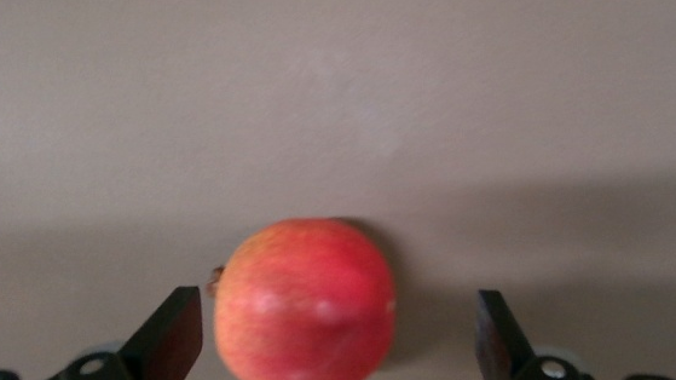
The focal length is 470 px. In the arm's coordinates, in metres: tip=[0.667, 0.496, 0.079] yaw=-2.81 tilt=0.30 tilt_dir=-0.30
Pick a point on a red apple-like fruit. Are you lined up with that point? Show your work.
Red apple-like fruit: pixel (304, 310)
Where the gripper would land: (358, 284)
Error right in the picture ≈ -0.018 m
Error up in the picture ≈ -0.007 m
Picture right, in the arm's axes = (cos(yaw), sin(yaw)) = (cos(-2.81), sin(-2.81)) = (-0.946, -0.326)
Picture up, in the arm's axes = (-sin(yaw), cos(yaw)) = (0.326, -0.946)
Move = error right × picture right + error up × picture up = -0.018 × (-0.946, -0.326) + (-0.007) × (0.326, -0.946) = (0.015, 0.012) m
New position = tip + move = (0.667, 0.496) + (0.015, 0.012) = (0.682, 0.508) m
Length of the move = √(0.015² + 0.012²) = 0.019 m
Lined up (within 0.02 m)? 0.019 < 0.02, so yes
